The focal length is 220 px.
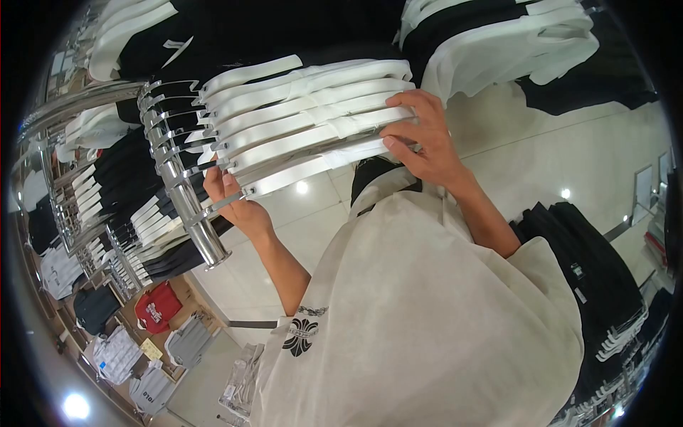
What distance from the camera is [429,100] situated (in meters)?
0.243

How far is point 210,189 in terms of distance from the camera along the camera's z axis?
25.1 centimetres

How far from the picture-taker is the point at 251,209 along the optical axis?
26.7 cm

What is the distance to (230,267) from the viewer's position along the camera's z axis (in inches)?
86.99

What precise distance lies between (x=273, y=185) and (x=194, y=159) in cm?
28.8

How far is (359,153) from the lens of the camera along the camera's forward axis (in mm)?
274

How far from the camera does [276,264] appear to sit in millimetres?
330

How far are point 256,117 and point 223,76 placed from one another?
7.3cm

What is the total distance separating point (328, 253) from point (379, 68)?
0.982ft

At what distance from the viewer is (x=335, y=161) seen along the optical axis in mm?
275

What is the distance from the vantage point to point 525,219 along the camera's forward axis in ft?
3.801

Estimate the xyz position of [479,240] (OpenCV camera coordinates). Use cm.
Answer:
(22.2, 2.8, 31.7)

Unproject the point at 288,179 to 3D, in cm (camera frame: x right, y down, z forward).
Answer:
(-6.8, -5.2, 25.3)

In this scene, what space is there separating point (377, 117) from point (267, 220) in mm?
207

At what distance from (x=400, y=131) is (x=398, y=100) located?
0.144 feet

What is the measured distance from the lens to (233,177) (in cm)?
24.8

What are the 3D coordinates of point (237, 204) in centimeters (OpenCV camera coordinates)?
(-13.5, -2.4, 25.1)
